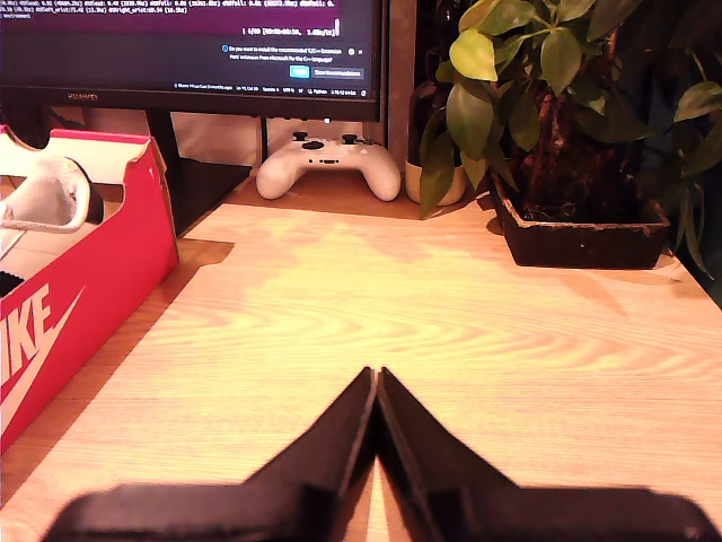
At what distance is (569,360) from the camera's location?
344 mm

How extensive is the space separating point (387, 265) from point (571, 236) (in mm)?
154

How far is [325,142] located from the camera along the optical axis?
0.583m

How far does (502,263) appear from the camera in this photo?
453 millimetres

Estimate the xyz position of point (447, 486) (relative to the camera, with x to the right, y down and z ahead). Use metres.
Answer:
(0.012, 0.032, 0.077)

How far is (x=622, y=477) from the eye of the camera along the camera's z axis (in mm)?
268

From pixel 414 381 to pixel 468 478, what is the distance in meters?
0.252

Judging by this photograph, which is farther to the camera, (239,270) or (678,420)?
(239,270)

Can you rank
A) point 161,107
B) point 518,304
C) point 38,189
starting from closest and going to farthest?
point 38,189 < point 518,304 < point 161,107

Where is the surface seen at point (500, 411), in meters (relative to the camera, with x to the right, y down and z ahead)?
(0.079, 0.084, 0.306)

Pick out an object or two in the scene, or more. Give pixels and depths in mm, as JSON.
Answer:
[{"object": "white game controller", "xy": [278, 172], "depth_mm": 568}, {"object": "potted plant", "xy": [564, 136], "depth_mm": 453}]

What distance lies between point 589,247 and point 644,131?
0.328 feet

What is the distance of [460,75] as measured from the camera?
0.408 meters

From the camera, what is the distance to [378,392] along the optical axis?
0.374 feet

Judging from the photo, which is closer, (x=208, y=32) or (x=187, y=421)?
(x=187, y=421)

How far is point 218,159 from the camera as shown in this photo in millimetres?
657

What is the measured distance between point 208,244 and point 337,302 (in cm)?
16.2

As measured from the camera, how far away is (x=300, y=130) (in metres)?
0.606
